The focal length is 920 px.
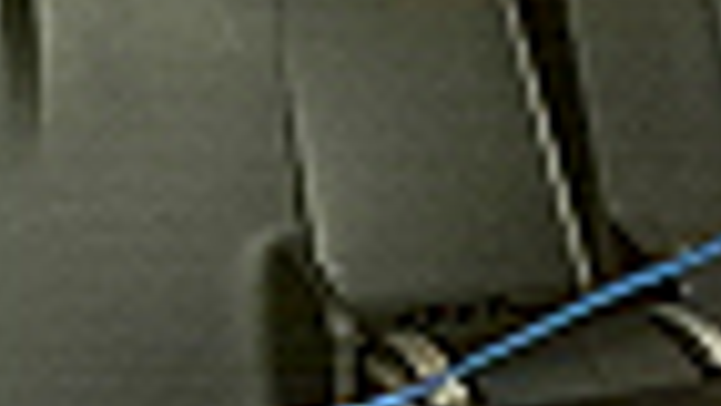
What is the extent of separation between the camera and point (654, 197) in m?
0.569

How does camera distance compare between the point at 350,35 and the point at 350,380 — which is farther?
the point at 350,35

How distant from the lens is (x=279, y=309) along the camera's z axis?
1.445 ft

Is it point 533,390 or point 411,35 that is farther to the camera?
point 411,35

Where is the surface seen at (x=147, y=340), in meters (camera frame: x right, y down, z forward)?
(-0.099, 0.063, 0.423)

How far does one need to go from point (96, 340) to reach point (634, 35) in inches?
15.04

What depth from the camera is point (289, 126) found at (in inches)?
18.80

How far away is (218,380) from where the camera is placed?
42.7cm

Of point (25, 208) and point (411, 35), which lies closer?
point (25, 208)

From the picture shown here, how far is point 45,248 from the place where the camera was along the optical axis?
41.9 centimetres

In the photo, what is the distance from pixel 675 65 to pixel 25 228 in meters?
0.412

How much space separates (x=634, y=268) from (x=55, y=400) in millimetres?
330

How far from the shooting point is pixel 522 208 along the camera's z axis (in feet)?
1.855

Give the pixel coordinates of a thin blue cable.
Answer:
(553,319)

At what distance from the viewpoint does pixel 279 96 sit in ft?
1.573

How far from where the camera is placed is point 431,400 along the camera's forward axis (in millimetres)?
384

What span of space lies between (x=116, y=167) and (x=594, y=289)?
284 mm

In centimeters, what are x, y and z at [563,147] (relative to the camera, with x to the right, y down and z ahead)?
(12.6, -3.5, 57.6)
